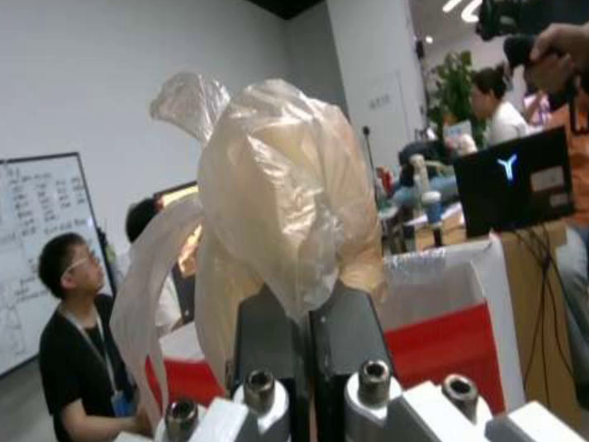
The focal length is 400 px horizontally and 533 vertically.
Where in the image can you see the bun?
[290, 192]

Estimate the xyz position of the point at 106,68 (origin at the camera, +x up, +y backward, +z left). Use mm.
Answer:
(818, -2824, 1340)

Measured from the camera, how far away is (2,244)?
6.616 feet

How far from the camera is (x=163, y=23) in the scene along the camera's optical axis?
11.128 feet

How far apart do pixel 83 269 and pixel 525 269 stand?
1740mm

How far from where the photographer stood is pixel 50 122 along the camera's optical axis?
2399mm

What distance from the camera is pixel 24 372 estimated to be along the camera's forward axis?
221.8 centimetres

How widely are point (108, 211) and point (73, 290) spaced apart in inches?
43.05

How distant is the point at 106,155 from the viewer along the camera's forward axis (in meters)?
2.712

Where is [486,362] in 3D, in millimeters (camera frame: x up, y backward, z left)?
(-58, -223, -105)

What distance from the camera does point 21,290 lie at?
6.827 feet

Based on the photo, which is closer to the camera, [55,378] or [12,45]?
[55,378]

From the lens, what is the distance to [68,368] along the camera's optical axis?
154.9 cm

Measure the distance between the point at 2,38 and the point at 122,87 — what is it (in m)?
0.806

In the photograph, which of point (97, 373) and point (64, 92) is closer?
point (97, 373)

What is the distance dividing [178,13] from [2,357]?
2560 mm

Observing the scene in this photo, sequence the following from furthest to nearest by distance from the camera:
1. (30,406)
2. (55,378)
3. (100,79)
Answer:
(100,79) > (30,406) > (55,378)

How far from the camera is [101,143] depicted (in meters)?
2.681
